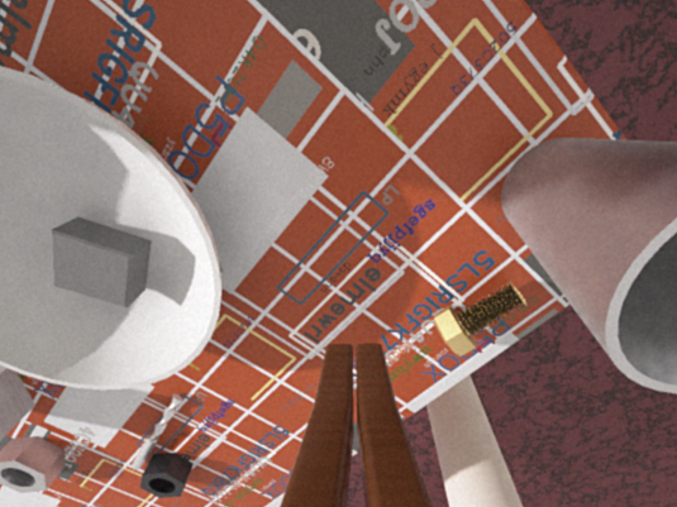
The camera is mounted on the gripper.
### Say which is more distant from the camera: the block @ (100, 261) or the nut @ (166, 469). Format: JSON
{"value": "nut"}

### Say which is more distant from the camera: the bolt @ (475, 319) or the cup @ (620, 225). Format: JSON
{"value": "bolt"}

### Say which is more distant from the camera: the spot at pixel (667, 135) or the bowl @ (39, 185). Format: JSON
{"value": "spot at pixel (667, 135)"}

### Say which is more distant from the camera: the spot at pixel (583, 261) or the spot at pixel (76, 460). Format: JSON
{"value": "spot at pixel (76, 460)"}

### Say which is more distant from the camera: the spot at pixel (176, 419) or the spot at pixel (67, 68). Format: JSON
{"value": "spot at pixel (176, 419)"}

